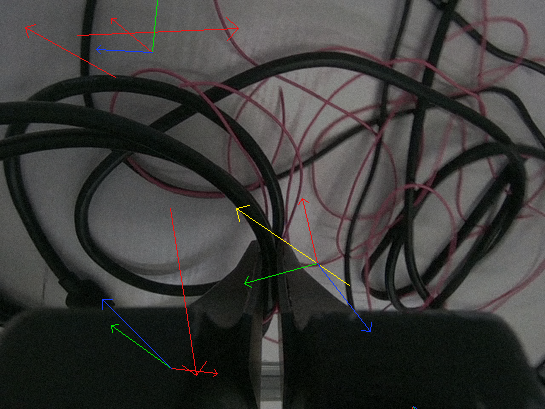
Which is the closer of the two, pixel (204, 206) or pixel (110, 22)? Pixel (110, 22).
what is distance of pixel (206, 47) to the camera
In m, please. 0.131 m.
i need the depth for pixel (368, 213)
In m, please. 0.185 m.
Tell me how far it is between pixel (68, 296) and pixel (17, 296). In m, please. 0.026 m.
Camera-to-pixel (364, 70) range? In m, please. 0.140 m.
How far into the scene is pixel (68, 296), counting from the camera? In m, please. 0.159 m.
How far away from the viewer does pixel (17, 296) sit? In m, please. 0.160 m.
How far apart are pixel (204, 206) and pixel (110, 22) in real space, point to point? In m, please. 0.082 m.
